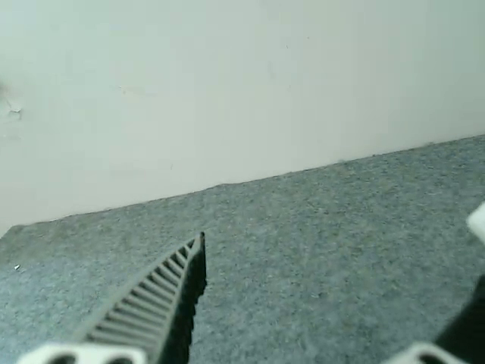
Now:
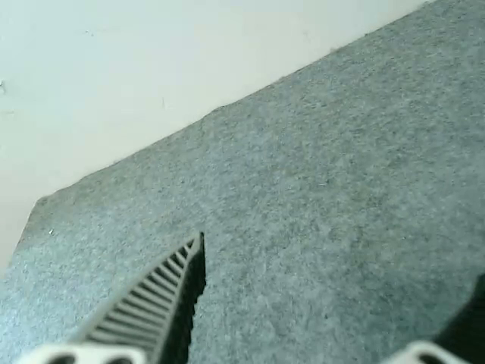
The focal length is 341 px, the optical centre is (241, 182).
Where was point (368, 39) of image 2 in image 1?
[375, 160]
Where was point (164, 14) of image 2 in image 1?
[197, 93]
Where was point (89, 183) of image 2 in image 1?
[72, 224]
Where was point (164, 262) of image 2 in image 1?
on the gripper
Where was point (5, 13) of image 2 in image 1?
[48, 50]
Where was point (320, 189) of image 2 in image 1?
[311, 301]
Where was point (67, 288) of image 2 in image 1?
[19, 338]
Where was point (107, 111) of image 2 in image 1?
[115, 160]
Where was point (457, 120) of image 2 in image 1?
[451, 266]
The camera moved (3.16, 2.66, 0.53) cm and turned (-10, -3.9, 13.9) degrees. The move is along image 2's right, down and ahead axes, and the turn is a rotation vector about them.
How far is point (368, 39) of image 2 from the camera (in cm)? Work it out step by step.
Same point in image 1: (375, 160)
Lens distortion: small
Without the rotation = (375, 160) rotated by (10, 3.9, -13.9) degrees = (390, 61)
Disparity in x = 390 - 368 = 22 px
Pixels from centre = 390 - 241 = 149 px
Depth = (focal length * move right - pixels from centre * move ahead) / disparity = (341 * 3.16 - 149 * 0.53) / 22 = (1077.56 - 78.97) / 22 = 998.59 / 22 = 45.4 cm
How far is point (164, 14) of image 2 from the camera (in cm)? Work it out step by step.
Same point in image 1: (197, 93)
Lens distortion: small
Without the rotation = (197, 93) rotated by (10, 3.9, -13.9) degrees = (190, 39)
Disparity in x = 190 - 164 = 26 px
Pixels from centre = 190 - 241 = -51 px
Depth = (focal length * move right - pixels from centre * move ahead) / disparity = (341 * 3.16 - (-51) * 0.53) / 26 = (1077.56 - (-27.03)) / 26 = 1104.59 / 26 = 42.5 cm
